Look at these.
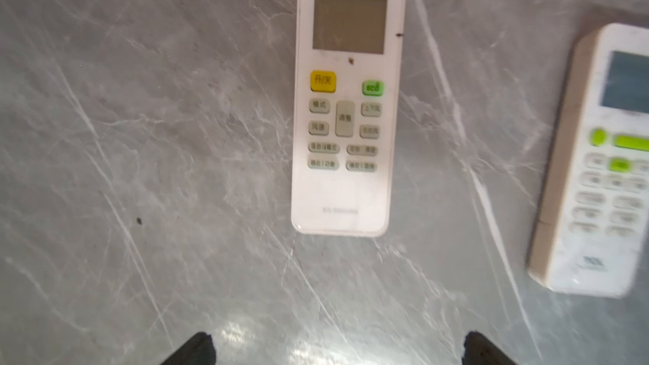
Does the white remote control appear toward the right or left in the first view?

right

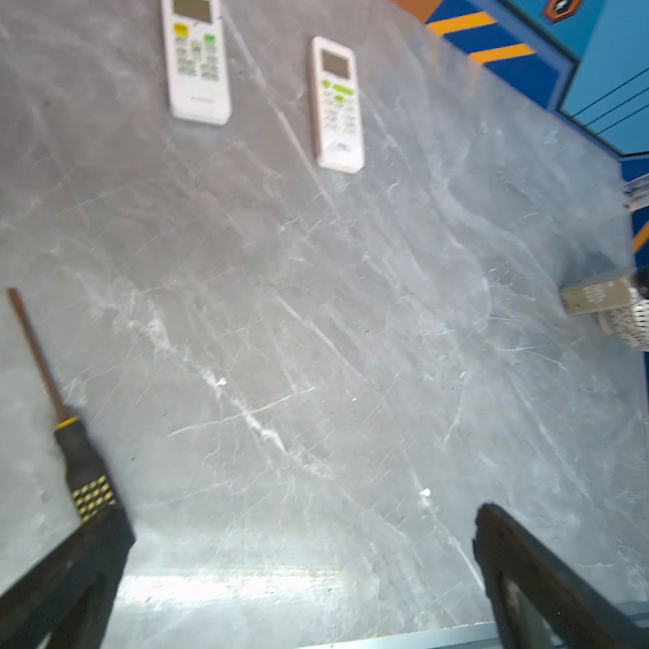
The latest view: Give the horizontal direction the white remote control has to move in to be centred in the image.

right

